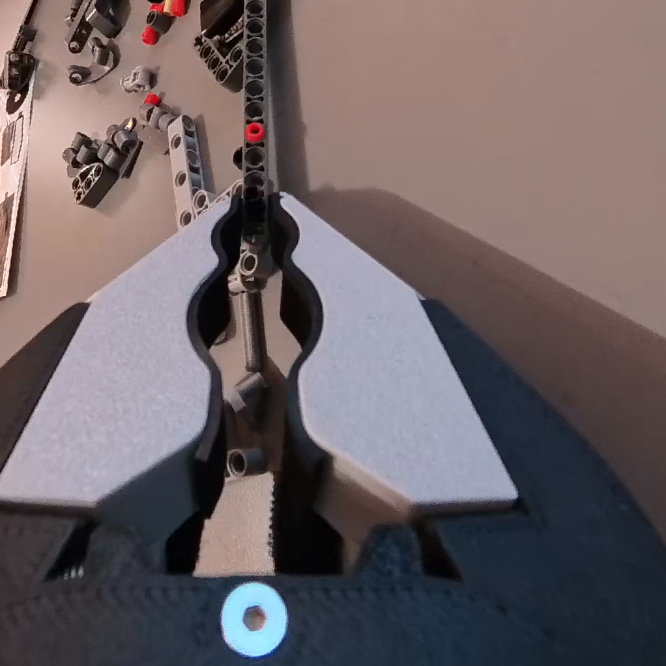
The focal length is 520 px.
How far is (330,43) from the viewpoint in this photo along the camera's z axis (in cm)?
15.0

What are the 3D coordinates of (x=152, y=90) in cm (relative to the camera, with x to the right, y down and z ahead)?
(-7.8, -10.4, 20.2)

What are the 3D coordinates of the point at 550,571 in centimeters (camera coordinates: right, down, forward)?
(2.2, 2.4, 6.5)

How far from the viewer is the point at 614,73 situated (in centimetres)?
10.9

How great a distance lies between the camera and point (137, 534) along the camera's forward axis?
0.07 meters

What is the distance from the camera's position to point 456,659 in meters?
0.05

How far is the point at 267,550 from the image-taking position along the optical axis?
5.79 inches

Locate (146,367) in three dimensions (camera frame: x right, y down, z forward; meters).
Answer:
(-0.030, 0.005, 0.079)

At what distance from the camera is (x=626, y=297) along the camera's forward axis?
0.11 meters

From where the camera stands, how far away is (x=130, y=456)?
0.224 feet

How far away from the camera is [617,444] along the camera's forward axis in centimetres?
10.7

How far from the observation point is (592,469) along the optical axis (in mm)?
76
